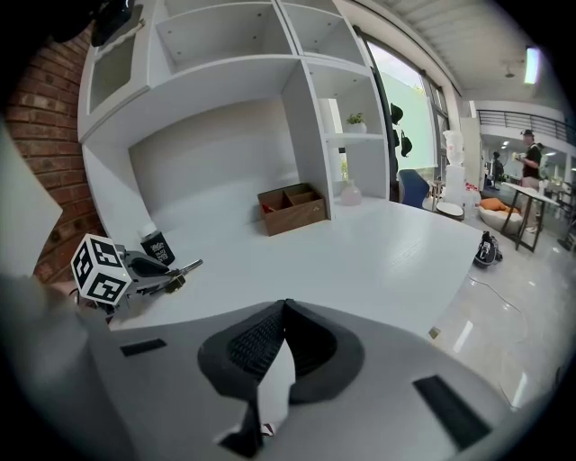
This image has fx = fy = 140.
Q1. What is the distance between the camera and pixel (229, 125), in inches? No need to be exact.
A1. Pixel (229, 125) lies at roughly 19 inches from the camera.

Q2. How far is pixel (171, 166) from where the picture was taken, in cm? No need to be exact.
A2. In this image, the depth of pixel (171, 166) is roughly 47 centimetres.

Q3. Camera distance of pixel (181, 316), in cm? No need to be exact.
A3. From where the picture was taken, pixel (181, 316) is about 19 centimetres away.

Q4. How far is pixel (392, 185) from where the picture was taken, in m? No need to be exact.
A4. Along the camera's viewing axis, pixel (392, 185) is 1.03 metres out.

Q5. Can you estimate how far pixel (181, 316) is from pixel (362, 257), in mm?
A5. Taking depth into account, pixel (362, 257) and pixel (181, 316) are 357 millimetres apart.

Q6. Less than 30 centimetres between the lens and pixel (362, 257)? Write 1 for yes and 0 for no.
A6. 1

